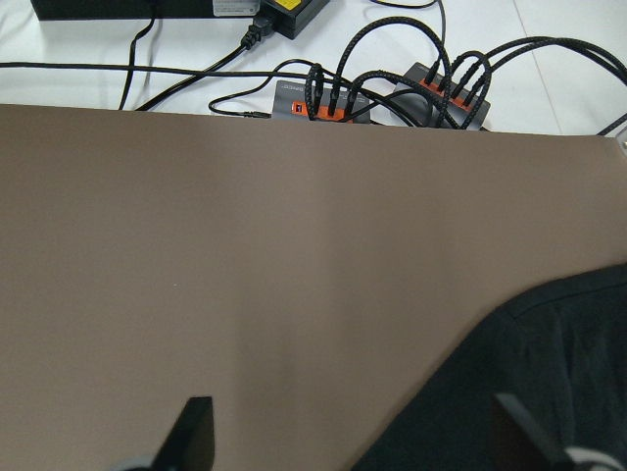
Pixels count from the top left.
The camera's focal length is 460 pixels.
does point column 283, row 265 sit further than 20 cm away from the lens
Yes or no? yes
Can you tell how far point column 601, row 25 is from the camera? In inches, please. 21 in
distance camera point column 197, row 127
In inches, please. 12 in
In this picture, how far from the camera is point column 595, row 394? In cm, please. 28 cm
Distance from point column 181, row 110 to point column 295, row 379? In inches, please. 10 in
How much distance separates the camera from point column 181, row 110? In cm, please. 39 cm
